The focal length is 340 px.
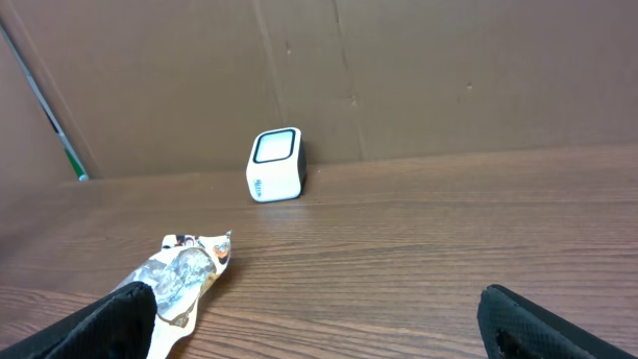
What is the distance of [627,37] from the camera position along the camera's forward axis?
451 millimetres

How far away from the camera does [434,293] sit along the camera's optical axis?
32.9 cm

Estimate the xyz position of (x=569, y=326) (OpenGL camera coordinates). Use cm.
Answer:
(5.1, -3.0, -6.8)

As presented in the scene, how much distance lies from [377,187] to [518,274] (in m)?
0.254

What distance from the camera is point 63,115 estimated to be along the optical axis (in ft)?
2.972

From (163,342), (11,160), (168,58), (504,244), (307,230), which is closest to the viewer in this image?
(163,342)

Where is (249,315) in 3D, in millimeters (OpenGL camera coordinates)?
(-73, -143, -355)

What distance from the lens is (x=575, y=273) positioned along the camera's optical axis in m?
0.314

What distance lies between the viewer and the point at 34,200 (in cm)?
87.8

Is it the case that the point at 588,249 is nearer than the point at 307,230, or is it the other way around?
the point at 588,249

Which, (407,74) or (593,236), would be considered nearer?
(593,236)

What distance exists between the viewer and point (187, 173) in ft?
2.650

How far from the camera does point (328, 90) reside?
2.033 feet

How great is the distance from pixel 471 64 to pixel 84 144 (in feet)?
3.224

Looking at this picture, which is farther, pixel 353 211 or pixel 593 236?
pixel 353 211

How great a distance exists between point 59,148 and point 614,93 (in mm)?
1313

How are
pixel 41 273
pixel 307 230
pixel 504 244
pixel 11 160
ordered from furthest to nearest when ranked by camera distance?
pixel 11 160
pixel 41 273
pixel 307 230
pixel 504 244

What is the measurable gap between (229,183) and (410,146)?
36.7 cm

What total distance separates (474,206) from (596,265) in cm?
14.8

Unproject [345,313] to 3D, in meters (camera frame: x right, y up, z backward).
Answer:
(0.026, -0.131, -0.331)

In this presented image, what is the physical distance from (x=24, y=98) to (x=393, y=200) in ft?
3.440

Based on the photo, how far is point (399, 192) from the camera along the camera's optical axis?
0.519 metres

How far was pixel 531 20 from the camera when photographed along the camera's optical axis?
47.5cm
